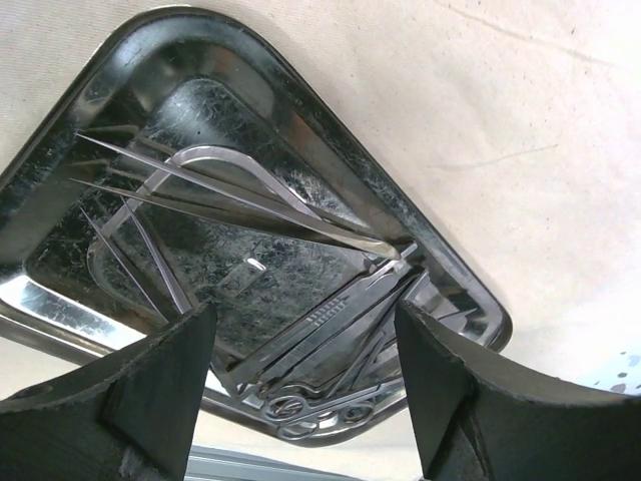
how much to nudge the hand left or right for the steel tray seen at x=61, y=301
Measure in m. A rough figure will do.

0.11 metres to the left.

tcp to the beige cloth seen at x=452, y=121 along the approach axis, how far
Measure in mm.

55 millimetres from the fingertips.

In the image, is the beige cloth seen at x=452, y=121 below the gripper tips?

No.

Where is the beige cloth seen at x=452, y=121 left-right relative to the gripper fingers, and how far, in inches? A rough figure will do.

From here, 2 inches to the right.

